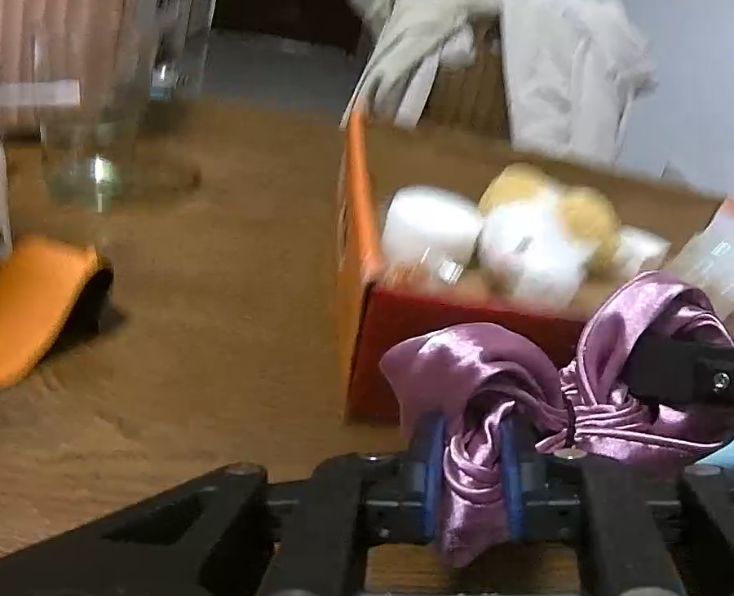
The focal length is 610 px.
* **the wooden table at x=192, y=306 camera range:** 30.4 centimetres
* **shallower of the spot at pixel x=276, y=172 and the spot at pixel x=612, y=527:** The spot at pixel x=612, y=527
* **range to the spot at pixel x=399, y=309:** 22.6 centimetres
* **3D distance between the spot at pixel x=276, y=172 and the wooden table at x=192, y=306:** 19.0 centimetres
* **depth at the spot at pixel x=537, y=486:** 9.9 centimetres
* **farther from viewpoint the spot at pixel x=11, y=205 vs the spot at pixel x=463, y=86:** The spot at pixel x=463, y=86
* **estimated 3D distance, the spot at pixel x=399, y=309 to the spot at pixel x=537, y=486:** 13.1 centimetres
